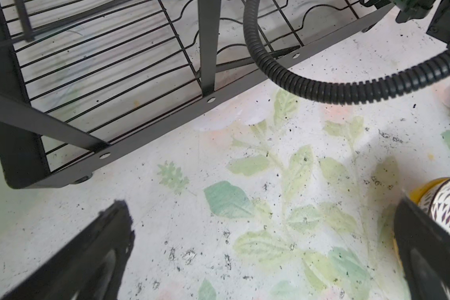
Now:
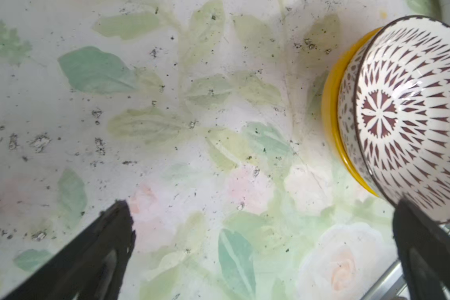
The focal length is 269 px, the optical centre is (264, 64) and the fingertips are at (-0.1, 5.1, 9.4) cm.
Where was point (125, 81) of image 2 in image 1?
[246, 209]
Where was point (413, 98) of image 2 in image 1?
out of view
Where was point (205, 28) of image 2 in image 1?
[299, 167]
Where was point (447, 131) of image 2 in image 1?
out of view
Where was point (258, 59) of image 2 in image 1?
[338, 192]
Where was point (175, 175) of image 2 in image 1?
[280, 292]
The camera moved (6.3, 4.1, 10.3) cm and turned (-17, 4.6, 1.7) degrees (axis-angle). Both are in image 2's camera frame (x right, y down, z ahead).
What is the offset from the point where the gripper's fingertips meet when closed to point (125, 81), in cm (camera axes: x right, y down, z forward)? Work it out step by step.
Match in image 1: (246, 209)
Lens distortion: small
With the camera's turn undone = (246, 209) rotated by (17, -4.6, -1.7) degrees = (230, 119)
Parallax in x = 230 - 125 = 105 px
Pixels from centre = 230 - 264 = -34 px
Depth = (focal length * move right - pixels from centre * move ahead) / parallax = (269 * 6.3 - (-34) * 10.3) / 105 = (1694.7 - (-350.2)) / 105 = 2044.9 / 105 = 19.5 cm
Right of the camera = (x - centre x) * depth / focal length = (125 - 264) * 19.5 / 269 = -10.1 cm
Down from the camera = (y - centre y) * depth / focal length = (81 - 64) * 19.5 / 269 = 1.2 cm
From the fingertips = (right, down, depth) - fingertips = (-10.1, 1.2, 19.5) - (-0.1, 5.1, 9.4) = (-10.0, -3.9, 10.1) cm
Between the fingers? no
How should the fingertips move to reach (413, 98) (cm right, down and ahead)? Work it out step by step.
Match in image 1: out of view, so can't triangulate
Depth by eye ≈ 21.0 cm
Right of the camera ≈ 11.7 cm
Down from the camera ≈ 2.5 cm
From the fingertips = (right, down, depth) - fingertips = (11.7, 2.5, 21.0) - (-0.1, 5.1, 9.4) = (11.8, -2.6, 11.6) cm
Between the fingers? no
